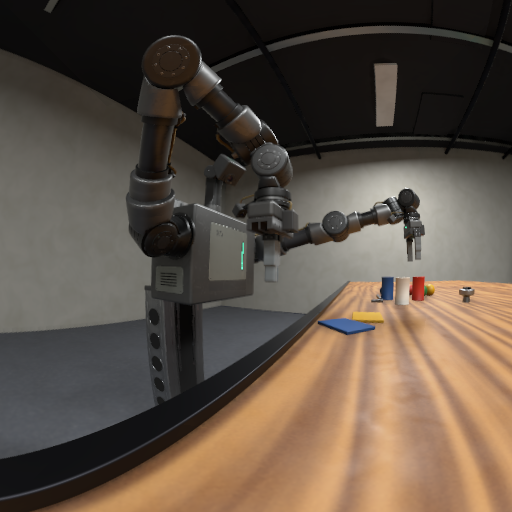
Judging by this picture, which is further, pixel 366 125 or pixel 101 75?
pixel 366 125

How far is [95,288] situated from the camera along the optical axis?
286.5 cm

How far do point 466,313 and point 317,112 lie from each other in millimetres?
4323

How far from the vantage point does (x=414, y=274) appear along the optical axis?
3.957 metres

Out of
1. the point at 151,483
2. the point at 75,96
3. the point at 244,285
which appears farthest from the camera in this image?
the point at 75,96

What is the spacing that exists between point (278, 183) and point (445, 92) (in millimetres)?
4508

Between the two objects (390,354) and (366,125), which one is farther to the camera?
(366,125)

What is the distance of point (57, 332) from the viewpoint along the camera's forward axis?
6.773 feet

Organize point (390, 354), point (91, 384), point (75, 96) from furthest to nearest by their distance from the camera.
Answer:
1. point (75, 96)
2. point (91, 384)
3. point (390, 354)

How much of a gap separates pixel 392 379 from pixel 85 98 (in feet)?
15.230

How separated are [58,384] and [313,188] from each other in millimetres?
5721

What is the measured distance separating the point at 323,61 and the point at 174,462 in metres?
3.833

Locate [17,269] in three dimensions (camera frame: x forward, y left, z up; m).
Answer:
(1.690, 3.144, -0.178)

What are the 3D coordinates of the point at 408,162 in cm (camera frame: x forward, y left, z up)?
(408.1, -363.6, 222.9)

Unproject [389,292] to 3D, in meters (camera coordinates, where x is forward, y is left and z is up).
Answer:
(0.818, -0.569, -0.156)

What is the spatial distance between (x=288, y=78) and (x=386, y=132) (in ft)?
8.414

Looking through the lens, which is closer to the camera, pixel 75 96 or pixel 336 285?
pixel 75 96

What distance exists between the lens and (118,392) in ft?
4.038

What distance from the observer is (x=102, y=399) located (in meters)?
1.077

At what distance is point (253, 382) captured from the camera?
20.5cm

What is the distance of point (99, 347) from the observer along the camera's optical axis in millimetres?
1995

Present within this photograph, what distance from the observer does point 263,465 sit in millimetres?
91

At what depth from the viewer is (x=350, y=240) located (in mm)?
4673
